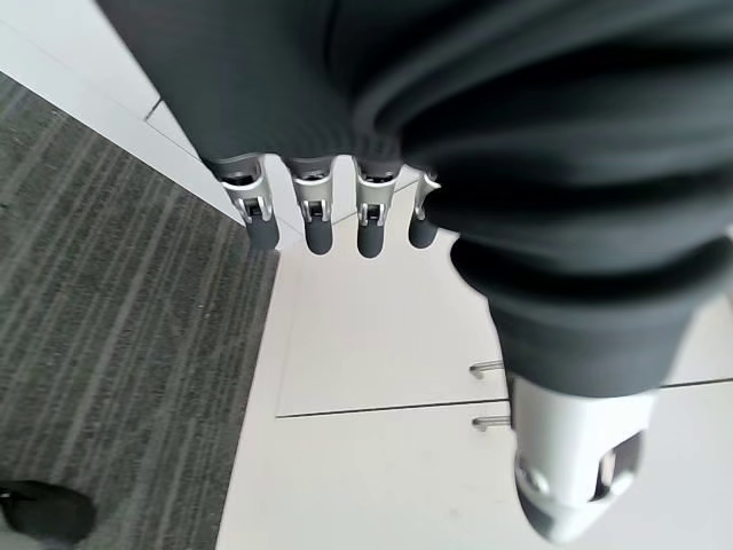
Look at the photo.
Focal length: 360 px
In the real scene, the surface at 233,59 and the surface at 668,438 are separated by 41 centimetres, point to point.
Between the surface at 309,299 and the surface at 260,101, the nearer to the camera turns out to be the surface at 260,101.
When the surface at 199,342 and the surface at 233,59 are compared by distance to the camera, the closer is the surface at 233,59.
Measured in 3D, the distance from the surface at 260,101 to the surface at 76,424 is 61 centimetres.
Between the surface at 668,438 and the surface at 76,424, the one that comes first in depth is the surface at 668,438.
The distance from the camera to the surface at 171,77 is 6 centimetres.
